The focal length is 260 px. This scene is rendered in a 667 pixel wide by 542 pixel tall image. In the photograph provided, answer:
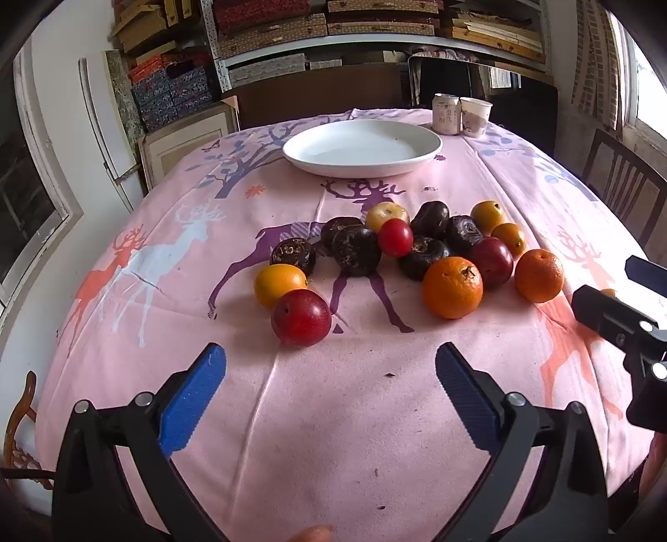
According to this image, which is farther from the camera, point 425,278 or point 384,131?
point 384,131

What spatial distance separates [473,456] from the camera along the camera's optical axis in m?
0.10

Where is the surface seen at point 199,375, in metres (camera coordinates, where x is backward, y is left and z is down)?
(-0.083, 0.050, 0.038)

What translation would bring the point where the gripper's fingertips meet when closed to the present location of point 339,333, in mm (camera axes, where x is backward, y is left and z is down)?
(-52, -7, 8)

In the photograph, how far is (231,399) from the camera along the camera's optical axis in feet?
0.50

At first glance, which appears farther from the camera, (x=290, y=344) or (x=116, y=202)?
(x=116, y=202)

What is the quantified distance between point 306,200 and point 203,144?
1.17 meters

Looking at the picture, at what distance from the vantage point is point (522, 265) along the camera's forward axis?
16.4cm

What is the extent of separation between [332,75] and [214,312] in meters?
1.26

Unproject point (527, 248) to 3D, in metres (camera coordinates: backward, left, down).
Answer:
(-0.210, -0.206, -0.027)

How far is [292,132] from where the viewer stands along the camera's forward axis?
1.792ft

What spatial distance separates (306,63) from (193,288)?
1302mm

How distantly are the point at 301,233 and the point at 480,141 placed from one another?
1.432 feet

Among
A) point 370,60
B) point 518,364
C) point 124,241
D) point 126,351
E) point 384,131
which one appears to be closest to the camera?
point 518,364

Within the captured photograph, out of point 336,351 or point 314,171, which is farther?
point 314,171

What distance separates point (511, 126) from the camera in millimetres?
1097

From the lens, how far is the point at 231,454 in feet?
0.40

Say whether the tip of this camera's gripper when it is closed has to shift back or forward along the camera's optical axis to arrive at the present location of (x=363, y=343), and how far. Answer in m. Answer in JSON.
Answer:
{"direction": "forward", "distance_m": 0.042}

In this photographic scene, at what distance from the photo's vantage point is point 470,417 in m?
0.07

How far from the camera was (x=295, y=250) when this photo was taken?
21.9cm

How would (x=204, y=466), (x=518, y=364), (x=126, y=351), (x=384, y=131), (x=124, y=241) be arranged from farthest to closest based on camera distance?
(x=384, y=131) > (x=124, y=241) > (x=126, y=351) > (x=518, y=364) > (x=204, y=466)

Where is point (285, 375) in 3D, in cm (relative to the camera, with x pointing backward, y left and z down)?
(-16.2, 3.0, 6.8)

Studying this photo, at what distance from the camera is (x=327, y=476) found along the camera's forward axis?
4.34 inches

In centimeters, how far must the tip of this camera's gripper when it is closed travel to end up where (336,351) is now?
4.5

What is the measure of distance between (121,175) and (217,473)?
1.59 m

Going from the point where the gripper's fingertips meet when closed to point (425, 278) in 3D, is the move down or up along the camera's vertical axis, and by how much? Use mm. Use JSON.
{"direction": "up", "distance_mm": 32}

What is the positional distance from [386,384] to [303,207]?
22.6cm
